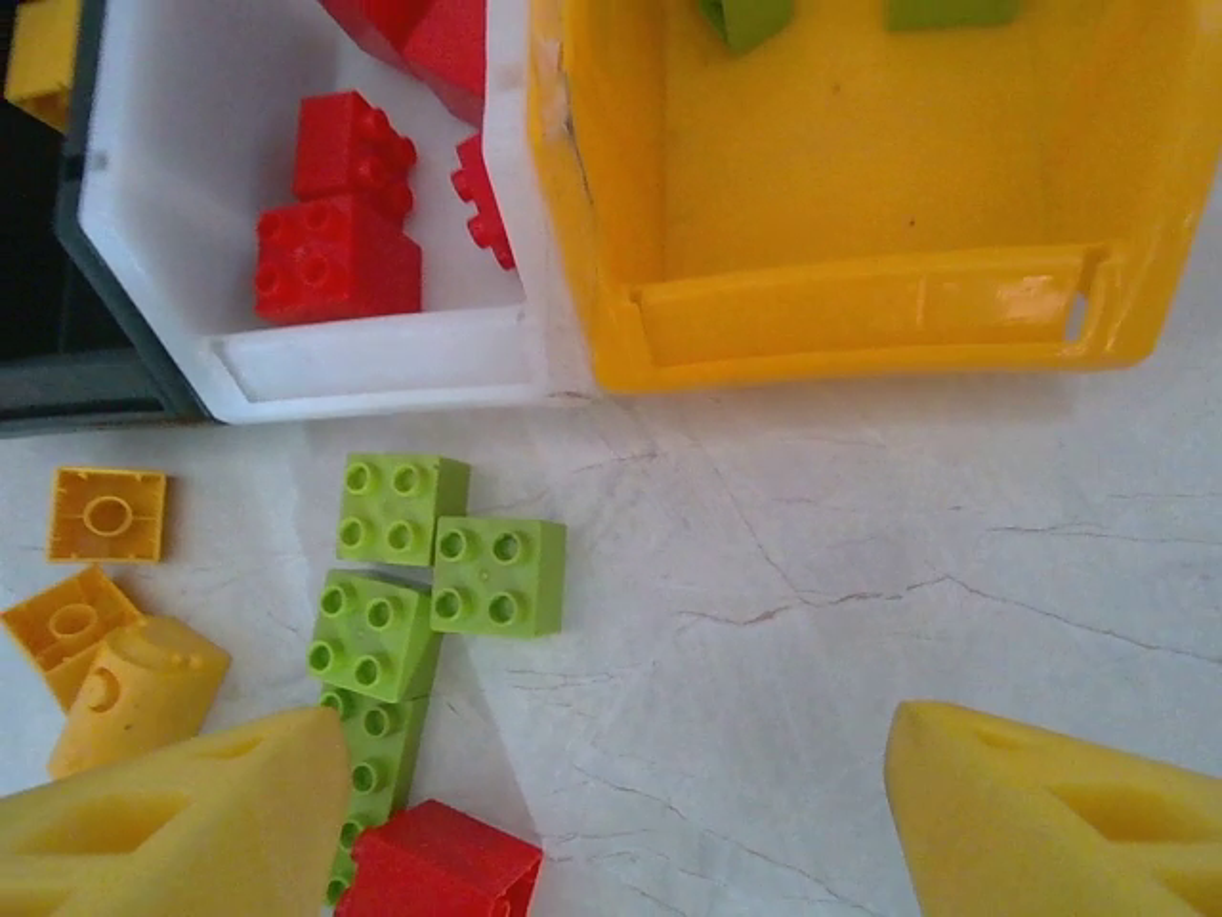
The breadth of the green lego at pixel (x=499, y=577) is about 35 mm.
